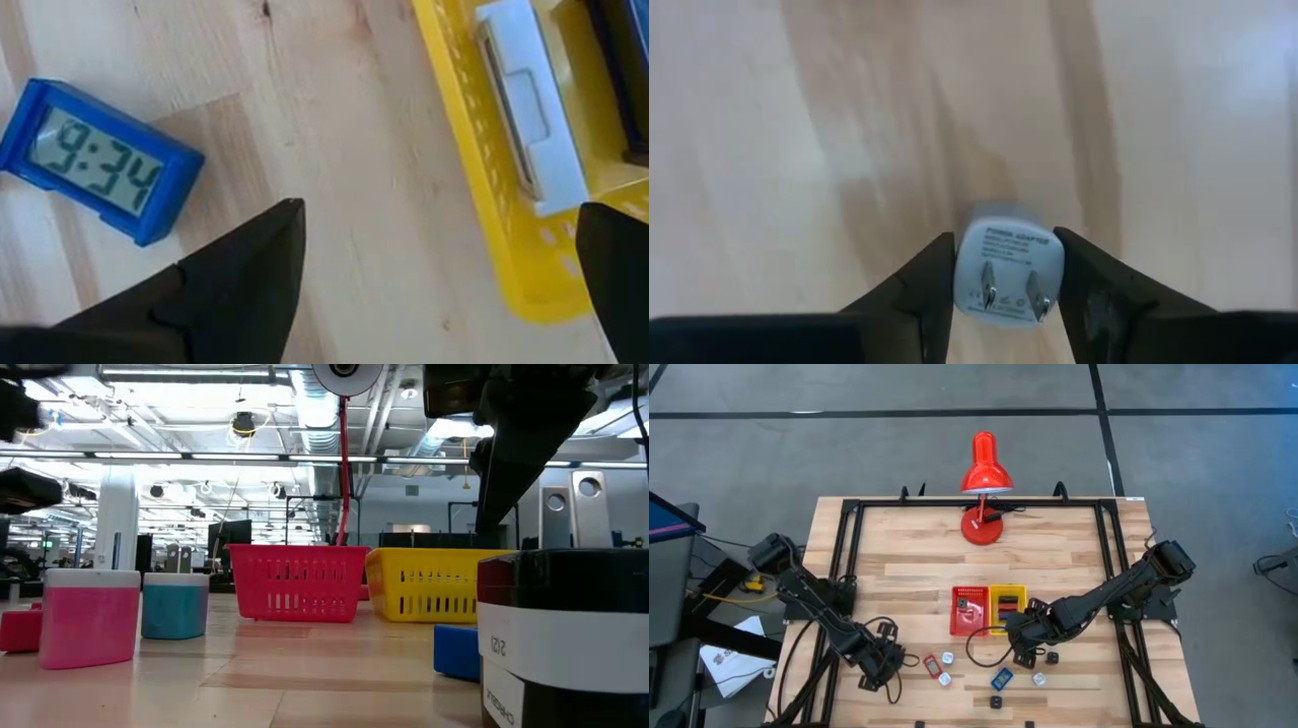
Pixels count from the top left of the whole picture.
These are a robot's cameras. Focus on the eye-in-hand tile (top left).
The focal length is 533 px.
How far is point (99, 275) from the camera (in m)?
0.195
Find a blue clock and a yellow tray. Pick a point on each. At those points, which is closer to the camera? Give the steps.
Blue clock: at (98, 177), depth ≈ 18.3 cm
Yellow tray: at (524, 285), depth ≈ 13.1 cm
Comparison: 13.1 < 18.3
Closer to the camera: yellow tray
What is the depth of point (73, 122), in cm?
18.3
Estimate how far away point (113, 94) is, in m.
0.194
